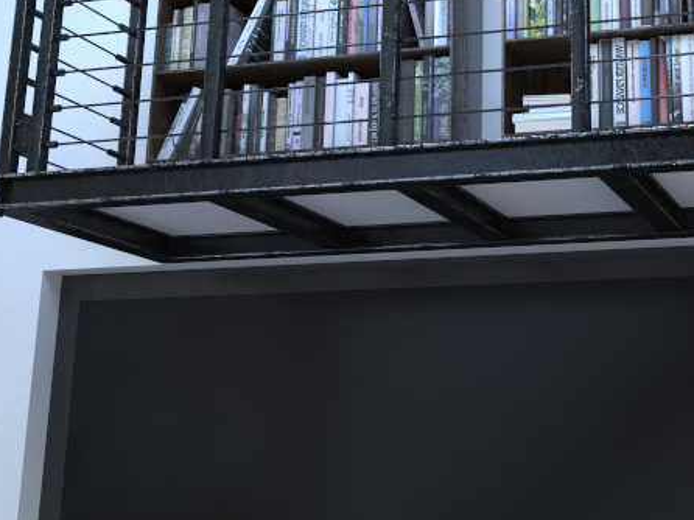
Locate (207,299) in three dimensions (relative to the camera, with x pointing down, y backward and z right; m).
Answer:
(0.13, -4.80, -0.46)

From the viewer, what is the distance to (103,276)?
498 cm

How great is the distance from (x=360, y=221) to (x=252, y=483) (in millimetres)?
934

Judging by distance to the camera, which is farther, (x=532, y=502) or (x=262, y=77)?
(x=262, y=77)

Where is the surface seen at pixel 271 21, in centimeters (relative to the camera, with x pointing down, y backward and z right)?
(-78, -451, -25)

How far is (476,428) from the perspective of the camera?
4.35 metres

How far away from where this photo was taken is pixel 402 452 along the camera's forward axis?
14.6 feet

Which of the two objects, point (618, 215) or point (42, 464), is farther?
point (42, 464)

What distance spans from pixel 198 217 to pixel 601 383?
1335 mm

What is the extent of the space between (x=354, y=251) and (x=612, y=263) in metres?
0.82

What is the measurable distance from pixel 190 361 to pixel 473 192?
136cm

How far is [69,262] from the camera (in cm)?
491

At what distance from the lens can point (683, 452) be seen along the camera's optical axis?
4085mm

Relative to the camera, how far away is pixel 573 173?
3.27 m

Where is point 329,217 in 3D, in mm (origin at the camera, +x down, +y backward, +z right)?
(-133, -4287, -54)

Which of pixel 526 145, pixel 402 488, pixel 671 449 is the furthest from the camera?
pixel 402 488

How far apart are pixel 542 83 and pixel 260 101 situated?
90cm

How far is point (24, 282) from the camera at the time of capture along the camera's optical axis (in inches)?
195

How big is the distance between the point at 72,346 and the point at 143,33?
3.75ft

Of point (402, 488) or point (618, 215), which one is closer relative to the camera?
point (618, 215)

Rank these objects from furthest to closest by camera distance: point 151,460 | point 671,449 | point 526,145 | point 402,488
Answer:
point 151,460
point 402,488
point 671,449
point 526,145

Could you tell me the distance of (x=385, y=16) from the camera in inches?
139

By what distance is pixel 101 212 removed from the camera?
4290 mm
